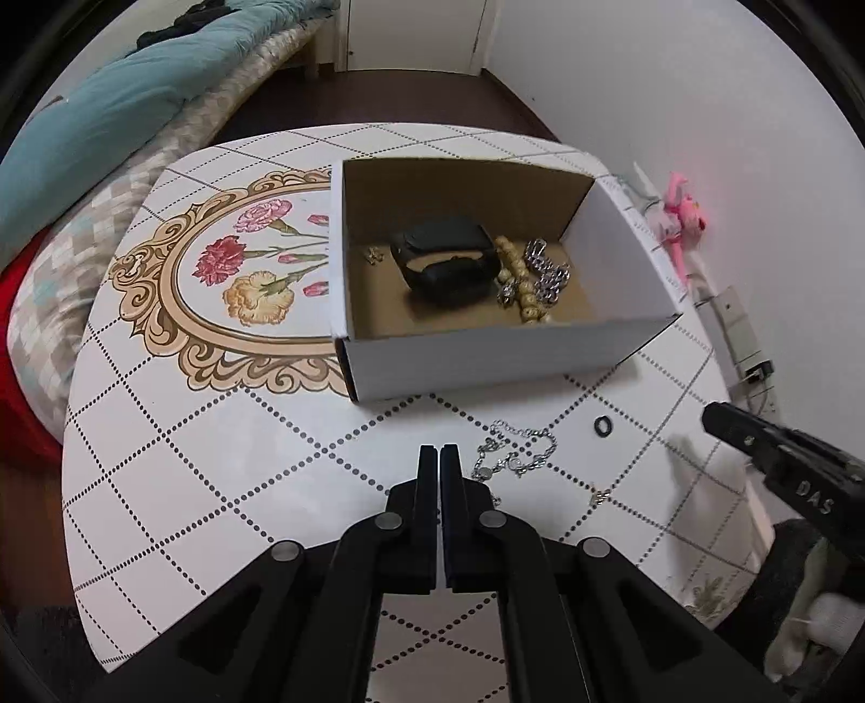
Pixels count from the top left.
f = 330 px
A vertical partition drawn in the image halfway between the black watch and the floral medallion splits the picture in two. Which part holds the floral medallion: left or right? Left.
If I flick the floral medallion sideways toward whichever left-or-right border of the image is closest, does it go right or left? Left.
